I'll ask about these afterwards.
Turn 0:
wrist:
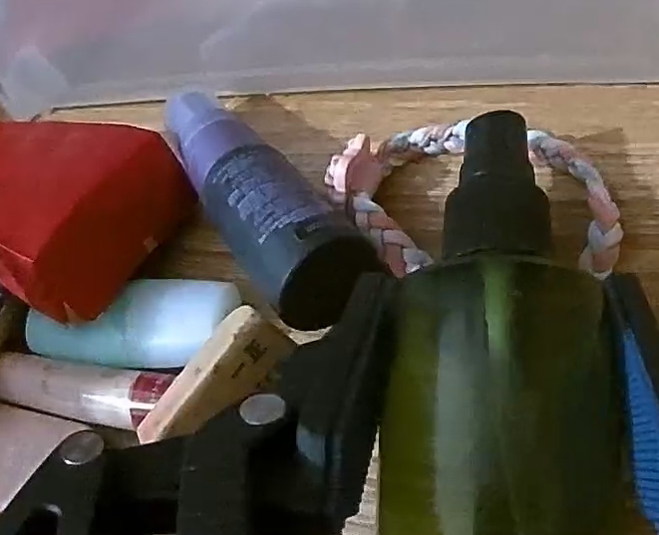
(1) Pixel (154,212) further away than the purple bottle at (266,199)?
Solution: Yes
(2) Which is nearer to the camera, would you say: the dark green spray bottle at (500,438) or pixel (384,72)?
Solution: The dark green spray bottle at (500,438)
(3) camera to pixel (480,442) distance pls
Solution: 3.3 inches
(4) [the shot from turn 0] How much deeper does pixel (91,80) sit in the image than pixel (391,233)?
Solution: 2.5 inches
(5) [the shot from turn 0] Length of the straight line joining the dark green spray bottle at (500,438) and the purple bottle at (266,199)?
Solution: 3.1 inches
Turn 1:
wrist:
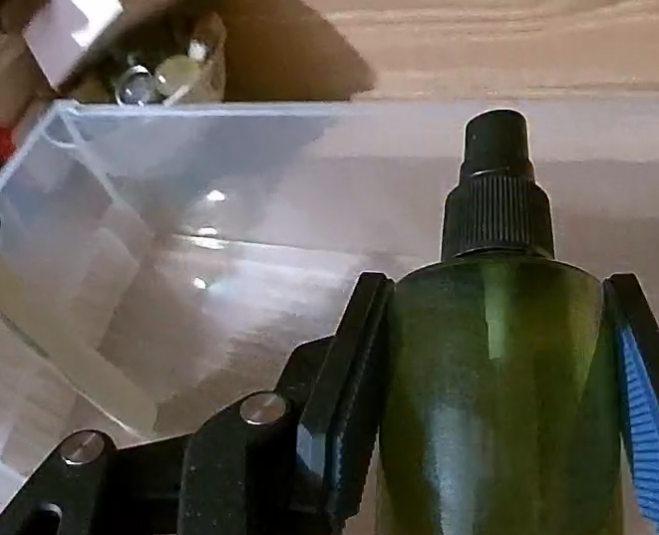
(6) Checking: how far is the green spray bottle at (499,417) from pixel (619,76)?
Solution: 9.3 inches
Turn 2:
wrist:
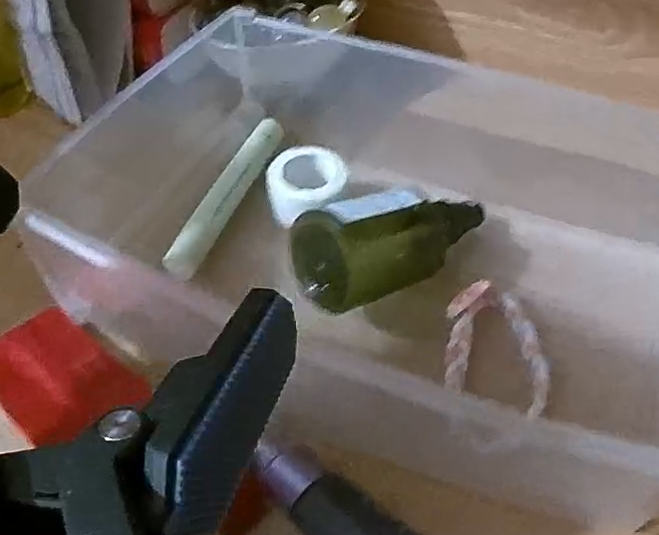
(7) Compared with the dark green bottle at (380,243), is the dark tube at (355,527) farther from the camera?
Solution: No
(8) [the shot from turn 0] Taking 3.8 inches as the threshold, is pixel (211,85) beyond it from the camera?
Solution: Yes
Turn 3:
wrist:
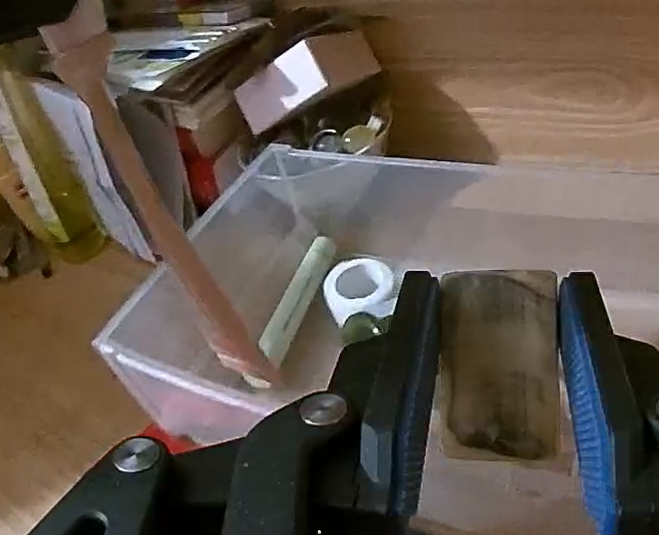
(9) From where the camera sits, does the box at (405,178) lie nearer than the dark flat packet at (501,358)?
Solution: No
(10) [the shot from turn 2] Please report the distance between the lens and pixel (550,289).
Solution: 10.6 inches
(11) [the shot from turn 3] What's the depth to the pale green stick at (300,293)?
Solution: 14.0 inches
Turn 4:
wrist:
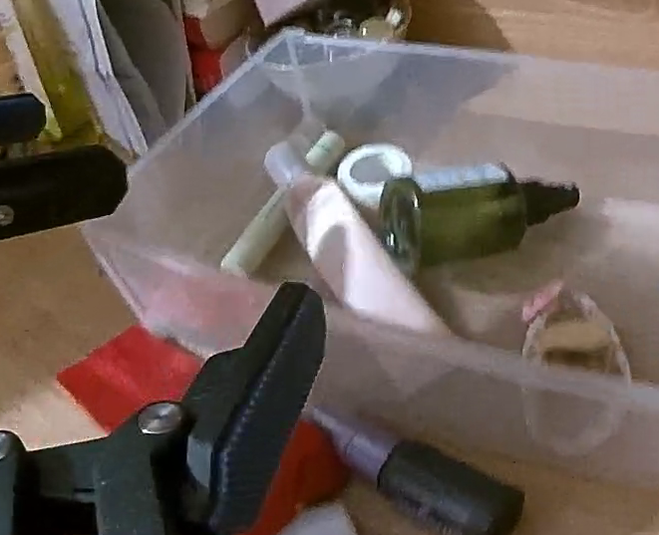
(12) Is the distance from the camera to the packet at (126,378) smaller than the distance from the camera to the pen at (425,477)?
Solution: No
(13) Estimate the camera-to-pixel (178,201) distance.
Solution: 11.3 inches
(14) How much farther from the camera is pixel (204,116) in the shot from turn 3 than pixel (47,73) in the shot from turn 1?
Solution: 4.7 inches
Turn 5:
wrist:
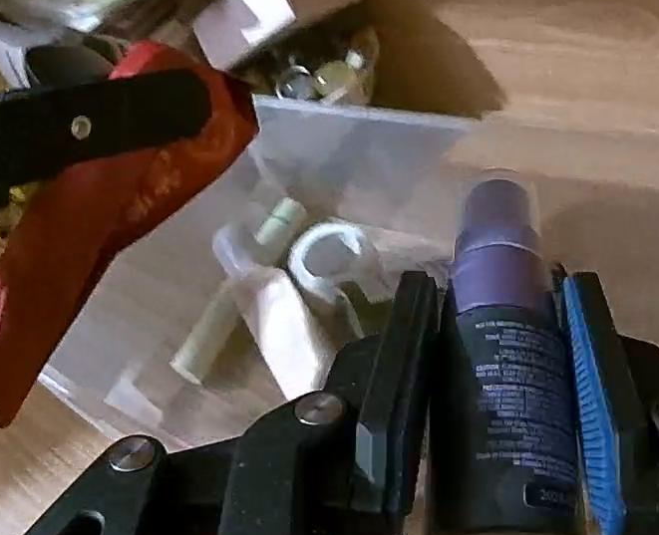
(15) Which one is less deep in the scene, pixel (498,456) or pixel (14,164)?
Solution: Pixel (498,456)
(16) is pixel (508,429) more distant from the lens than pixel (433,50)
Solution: No
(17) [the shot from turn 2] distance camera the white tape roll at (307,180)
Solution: 11.8 inches
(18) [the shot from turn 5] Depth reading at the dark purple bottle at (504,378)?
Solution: 3.7 inches
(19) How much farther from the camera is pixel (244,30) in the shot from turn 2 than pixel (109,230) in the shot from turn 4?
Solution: 2.5 inches
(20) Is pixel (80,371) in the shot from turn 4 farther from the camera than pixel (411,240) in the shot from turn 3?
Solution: No
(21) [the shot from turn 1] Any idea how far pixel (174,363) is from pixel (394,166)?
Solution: 4.8 inches
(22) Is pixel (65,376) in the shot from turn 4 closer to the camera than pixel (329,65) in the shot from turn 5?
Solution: Yes
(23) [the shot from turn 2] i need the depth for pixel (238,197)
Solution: 12.1 inches
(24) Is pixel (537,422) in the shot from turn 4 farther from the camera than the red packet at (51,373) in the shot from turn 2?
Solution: No
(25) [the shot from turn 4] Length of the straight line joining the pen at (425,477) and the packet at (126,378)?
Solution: 5.4 inches
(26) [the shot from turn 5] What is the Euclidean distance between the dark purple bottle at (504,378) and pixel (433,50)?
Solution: 11.5 inches
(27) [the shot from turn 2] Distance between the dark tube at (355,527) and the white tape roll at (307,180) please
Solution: 6.7 inches
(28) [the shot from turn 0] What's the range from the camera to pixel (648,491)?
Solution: 2.8 inches
